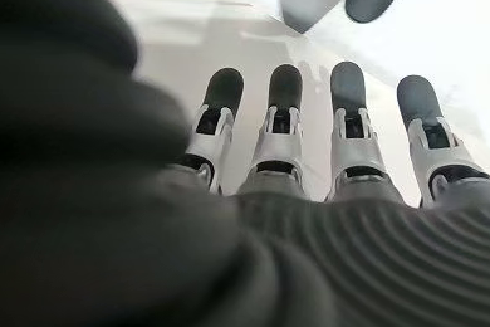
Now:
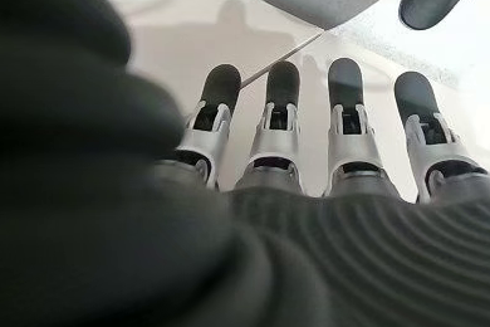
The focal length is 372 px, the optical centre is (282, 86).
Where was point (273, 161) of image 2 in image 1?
on the gripper
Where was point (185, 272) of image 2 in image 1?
on the gripper
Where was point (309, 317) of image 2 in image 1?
on the gripper
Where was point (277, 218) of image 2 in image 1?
on the gripper
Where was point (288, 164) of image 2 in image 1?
on the gripper
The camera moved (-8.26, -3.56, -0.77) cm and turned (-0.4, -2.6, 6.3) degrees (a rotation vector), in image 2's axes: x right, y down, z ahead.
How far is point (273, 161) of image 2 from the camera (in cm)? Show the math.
Match in image 1: it moves with the camera, so can't triangulate
Depth ≈ 9.2 cm
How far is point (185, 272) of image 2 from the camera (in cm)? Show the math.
Match in image 1: it moves with the camera, so can't triangulate
Depth ≈ 5.2 cm
